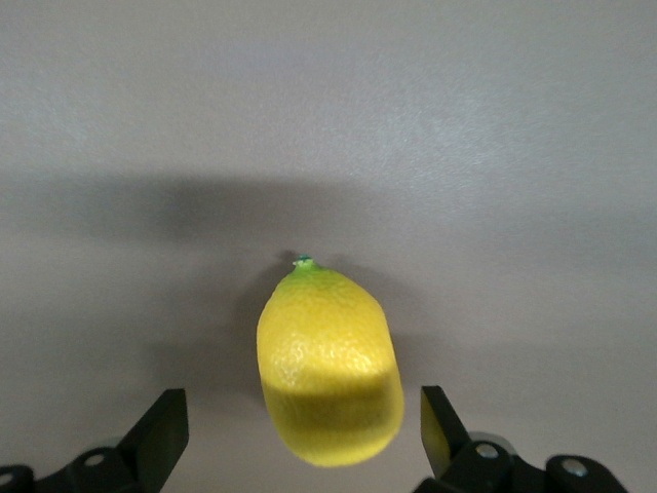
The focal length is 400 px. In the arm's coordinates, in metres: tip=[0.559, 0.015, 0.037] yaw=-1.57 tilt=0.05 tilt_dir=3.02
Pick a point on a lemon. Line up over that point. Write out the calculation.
Lemon: pixel (326, 364)
Where the gripper would land: (304, 392)
Error right in the image: about 0.009 m
Error up in the image: about 0.023 m
Image right, in the arm's axes = (cos(yaw), sin(yaw)) = (cos(-1.57), sin(-1.57)) = (0.001, -1.000)
Image up, in the arm's axes = (-sin(yaw), cos(yaw)) = (1.000, 0.001)
Move = error right * image right + error up * image up = 0.009 * (0.001, -1.000) + 0.023 * (1.000, 0.001) = (0.023, -0.009) m
Target = tip + move = (0.559, 0.015) + (0.023, -0.009) = (0.582, 0.006) m
Distance to move = sqrt(0.023^2 + (-0.009)^2) = 0.025 m
Already lined up (within 0.02 m)? 0.025 >= 0.02, so no
